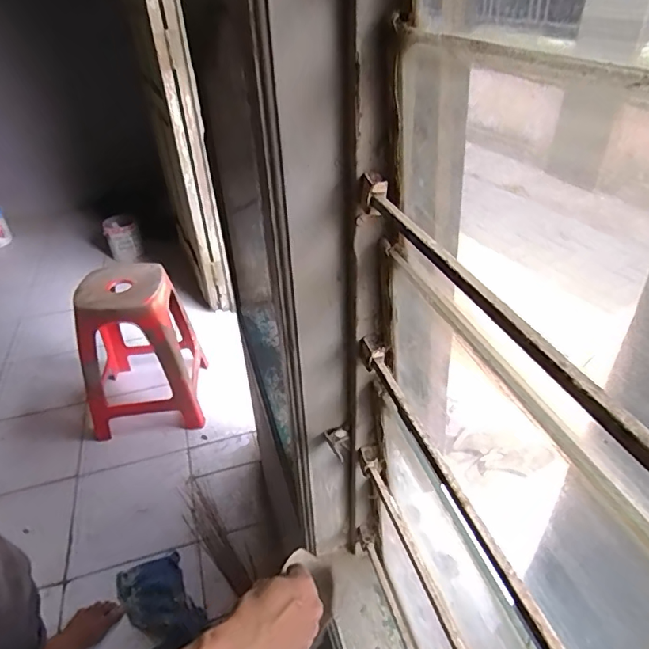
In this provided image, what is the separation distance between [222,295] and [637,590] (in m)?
1.816

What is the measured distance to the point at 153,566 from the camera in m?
1.158

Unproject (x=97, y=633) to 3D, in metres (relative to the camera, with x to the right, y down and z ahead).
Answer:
(-0.482, 0.657, 1.036)

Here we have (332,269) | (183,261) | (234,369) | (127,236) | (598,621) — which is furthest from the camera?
(183,261)

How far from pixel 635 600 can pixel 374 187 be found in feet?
0.850

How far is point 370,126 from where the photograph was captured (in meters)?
0.323

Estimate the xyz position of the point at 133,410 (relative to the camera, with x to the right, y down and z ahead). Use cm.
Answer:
(-57.8, 26.0, 147.4)

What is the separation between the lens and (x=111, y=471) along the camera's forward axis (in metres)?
1.393

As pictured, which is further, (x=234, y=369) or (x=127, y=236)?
(x=127, y=236)

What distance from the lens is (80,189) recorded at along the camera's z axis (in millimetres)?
2551

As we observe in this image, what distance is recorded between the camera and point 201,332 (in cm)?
194.6

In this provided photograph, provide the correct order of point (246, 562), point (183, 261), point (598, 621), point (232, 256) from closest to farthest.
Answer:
point (598, 621), point (232, 256), point (246, 562), point (183, 261)

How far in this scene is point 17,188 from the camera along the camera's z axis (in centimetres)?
243.4

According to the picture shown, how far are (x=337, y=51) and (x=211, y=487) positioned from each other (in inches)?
49.29

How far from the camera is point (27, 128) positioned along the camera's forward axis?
2.411 meters

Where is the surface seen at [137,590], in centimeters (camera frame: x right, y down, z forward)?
(-42.8, 60.7, 111.5)

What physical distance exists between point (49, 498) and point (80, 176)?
182.8cm

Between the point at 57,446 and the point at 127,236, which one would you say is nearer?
the point at 57,446

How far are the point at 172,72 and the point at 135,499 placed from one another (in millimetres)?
1242

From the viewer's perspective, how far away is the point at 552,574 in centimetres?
25.2

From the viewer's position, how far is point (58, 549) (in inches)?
46.99

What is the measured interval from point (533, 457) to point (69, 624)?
3.472 ft

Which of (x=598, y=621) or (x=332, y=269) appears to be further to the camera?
(x=332, y=269)
